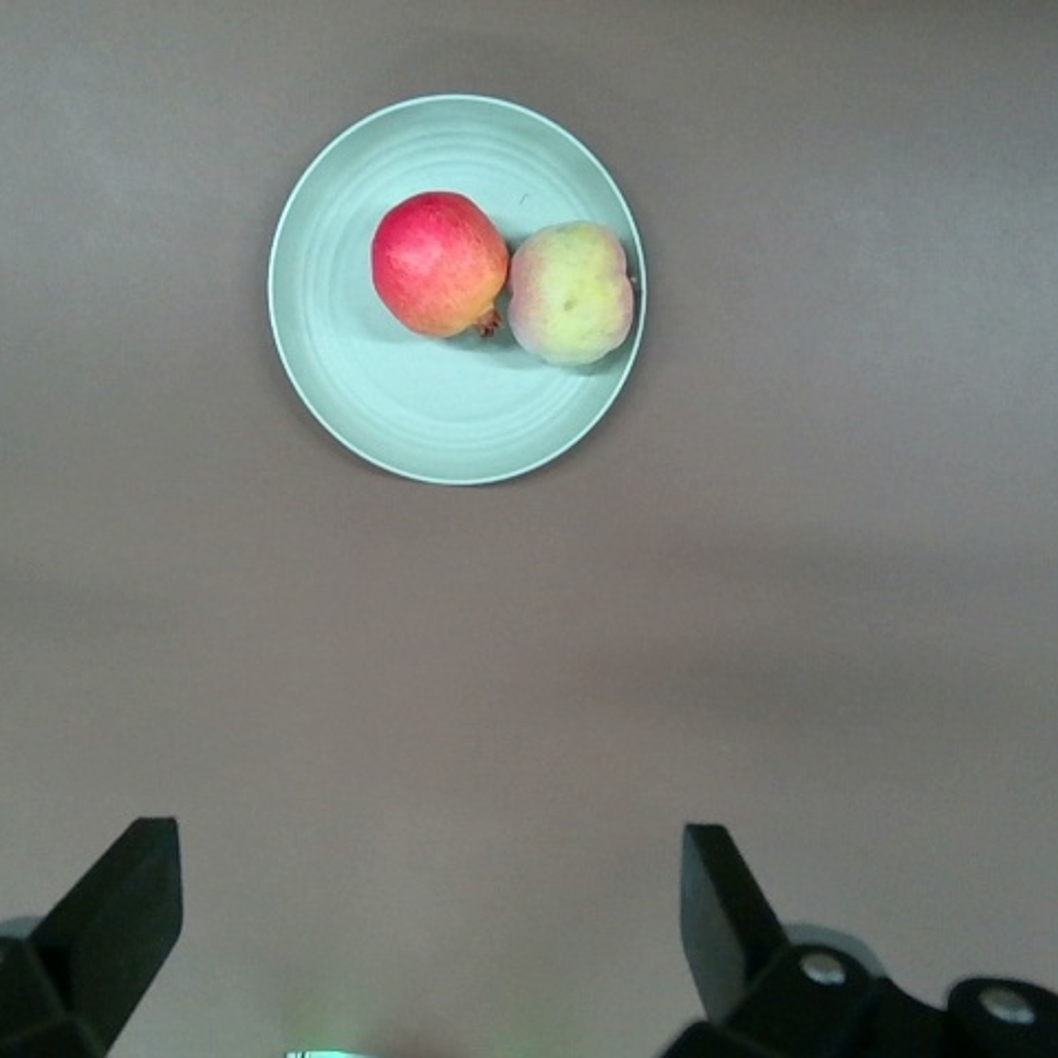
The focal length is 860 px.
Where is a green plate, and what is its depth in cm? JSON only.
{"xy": [468, 408], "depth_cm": 54.4}
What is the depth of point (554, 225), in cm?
47.8
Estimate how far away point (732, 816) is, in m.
0.614
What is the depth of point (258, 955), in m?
0.640
